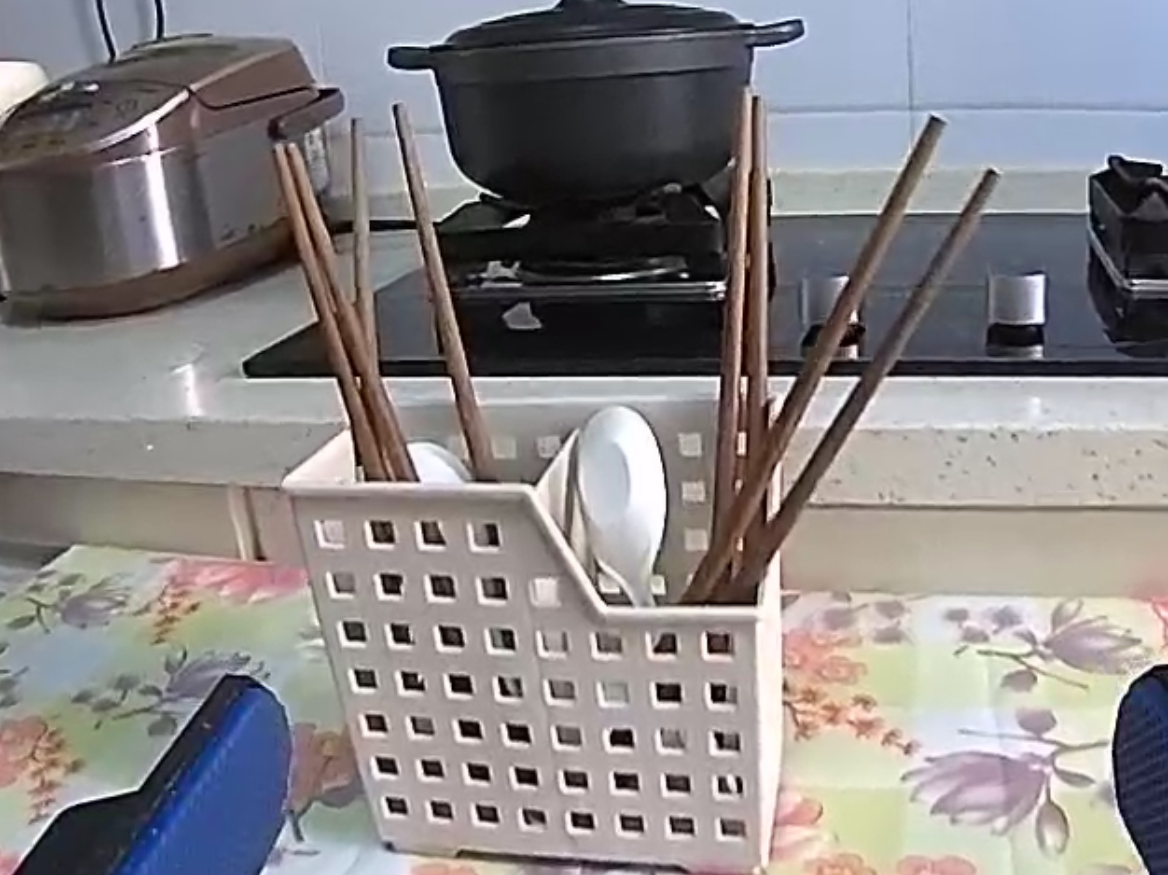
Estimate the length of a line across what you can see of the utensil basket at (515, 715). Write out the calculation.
Real size ~ 15.0 cm
Edges: (527, 432), (540, 858)
Size in pixels = sqrt((540 - 527)**2 + (858 - 432)**2) = 426 px
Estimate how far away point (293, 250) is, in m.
1.021
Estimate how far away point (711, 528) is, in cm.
38.3
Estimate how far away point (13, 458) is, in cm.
62.3
